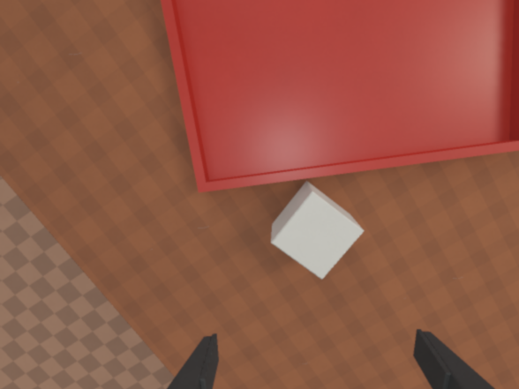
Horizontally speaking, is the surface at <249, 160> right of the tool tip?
No.

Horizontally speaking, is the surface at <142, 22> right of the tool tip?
No.

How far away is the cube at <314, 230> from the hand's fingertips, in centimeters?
About 11.9 cm.

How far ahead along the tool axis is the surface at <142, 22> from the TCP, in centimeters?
About 17.4 cm.

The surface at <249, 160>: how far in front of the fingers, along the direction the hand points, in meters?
About 0.165 m.

